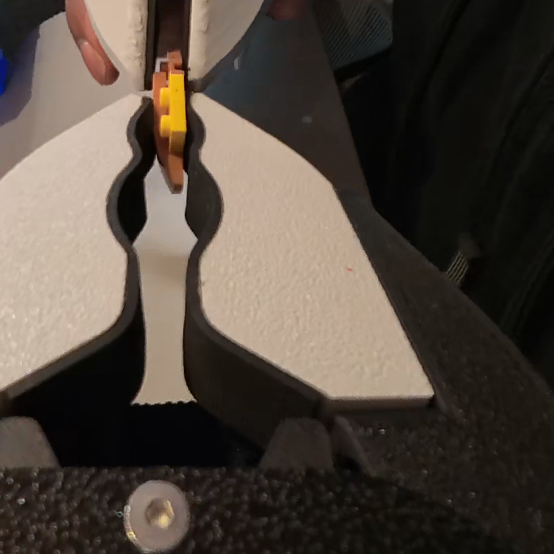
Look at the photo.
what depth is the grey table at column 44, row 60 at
31.5cm
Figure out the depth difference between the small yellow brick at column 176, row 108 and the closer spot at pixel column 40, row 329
4.1cm
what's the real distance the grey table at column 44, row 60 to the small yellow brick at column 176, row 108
26.7cm
